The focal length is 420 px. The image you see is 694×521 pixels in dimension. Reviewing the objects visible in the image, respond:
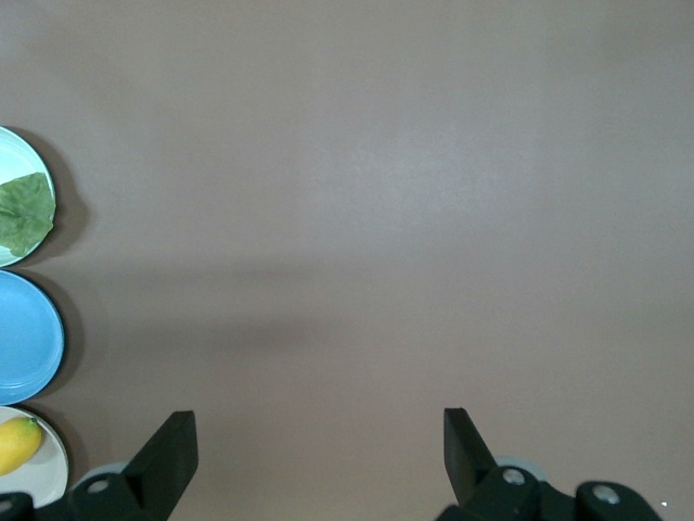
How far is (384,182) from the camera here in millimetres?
595

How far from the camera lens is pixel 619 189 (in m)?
0.598

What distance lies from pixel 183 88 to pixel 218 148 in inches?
3.69

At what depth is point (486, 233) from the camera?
0.604 metres

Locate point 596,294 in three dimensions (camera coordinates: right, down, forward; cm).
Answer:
(36.5, 4.8, 61.4)

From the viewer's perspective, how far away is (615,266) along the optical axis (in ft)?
2.002

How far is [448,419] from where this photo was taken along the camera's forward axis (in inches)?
5.49

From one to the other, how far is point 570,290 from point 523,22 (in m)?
0.384

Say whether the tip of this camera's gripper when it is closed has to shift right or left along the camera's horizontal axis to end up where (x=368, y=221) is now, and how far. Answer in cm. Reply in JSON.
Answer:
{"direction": "right", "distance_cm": 3.7}

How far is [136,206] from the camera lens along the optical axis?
596 millimetres

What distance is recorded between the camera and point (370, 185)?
0.595 meters

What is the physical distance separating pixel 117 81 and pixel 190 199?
18.8 centimetres

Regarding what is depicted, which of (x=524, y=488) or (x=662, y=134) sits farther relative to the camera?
(x=662, y=134)

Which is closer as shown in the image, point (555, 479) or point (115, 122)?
point (115, 122)

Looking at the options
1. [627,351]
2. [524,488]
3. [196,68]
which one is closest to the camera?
[524,488]

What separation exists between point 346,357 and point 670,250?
501mm

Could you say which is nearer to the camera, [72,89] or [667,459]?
[72,89]

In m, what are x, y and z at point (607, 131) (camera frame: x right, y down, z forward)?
(0.366, -0.185, 0.590)

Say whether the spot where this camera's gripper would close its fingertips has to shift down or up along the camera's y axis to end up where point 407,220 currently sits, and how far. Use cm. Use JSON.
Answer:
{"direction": "up", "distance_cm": 11.9}

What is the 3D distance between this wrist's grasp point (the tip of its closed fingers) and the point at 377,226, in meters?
0.454

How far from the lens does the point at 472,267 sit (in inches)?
23.96

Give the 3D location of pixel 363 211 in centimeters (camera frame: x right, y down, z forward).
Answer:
(2.0, -7.3, 59.9)

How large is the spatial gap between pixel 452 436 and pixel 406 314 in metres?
0.482

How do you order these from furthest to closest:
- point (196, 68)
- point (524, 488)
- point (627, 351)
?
point (627, 351), point (196, 68), point (524, 488)

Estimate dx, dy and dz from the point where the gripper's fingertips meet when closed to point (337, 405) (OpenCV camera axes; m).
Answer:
(-0.007, 0.155, 0.465)

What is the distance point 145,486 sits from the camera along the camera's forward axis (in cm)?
11.3

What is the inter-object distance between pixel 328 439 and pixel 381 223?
334mm
